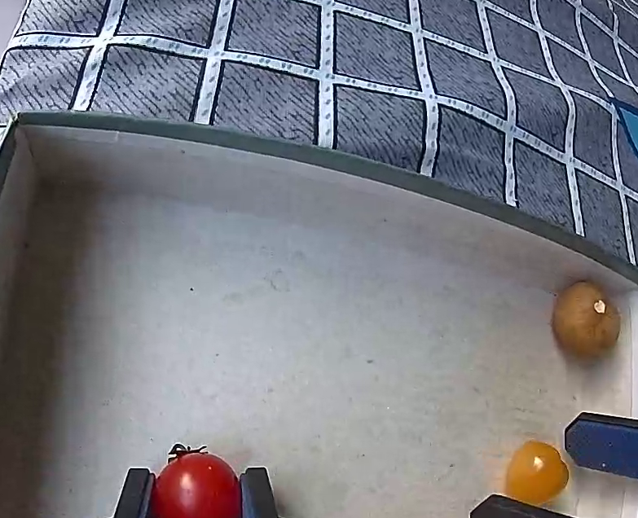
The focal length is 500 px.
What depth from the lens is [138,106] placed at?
146mm

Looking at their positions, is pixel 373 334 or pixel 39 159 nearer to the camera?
pixel 39 159

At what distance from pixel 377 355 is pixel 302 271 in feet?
0.11

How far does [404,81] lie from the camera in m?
0.18

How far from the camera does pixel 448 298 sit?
0.16 metres

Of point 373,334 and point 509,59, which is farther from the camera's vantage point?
point 509,59

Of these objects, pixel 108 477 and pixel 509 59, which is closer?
pixel 108 477

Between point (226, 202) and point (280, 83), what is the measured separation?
0.06m

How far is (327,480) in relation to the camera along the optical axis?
0.13 m

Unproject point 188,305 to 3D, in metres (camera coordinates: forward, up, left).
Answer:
(0.131, -0.012, 0.035)

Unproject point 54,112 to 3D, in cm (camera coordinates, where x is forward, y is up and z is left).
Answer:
(10.3, 3.7, 5.9)

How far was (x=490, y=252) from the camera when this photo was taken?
158mm

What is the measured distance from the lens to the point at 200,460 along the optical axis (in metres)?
0.10

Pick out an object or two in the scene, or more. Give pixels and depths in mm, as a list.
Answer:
- box (0,319): 104 mm

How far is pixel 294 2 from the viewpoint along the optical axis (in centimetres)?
18.5

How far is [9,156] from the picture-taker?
0.321 ft

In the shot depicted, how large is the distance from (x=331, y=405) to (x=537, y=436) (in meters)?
0.08

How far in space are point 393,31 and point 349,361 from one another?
13.8 cm
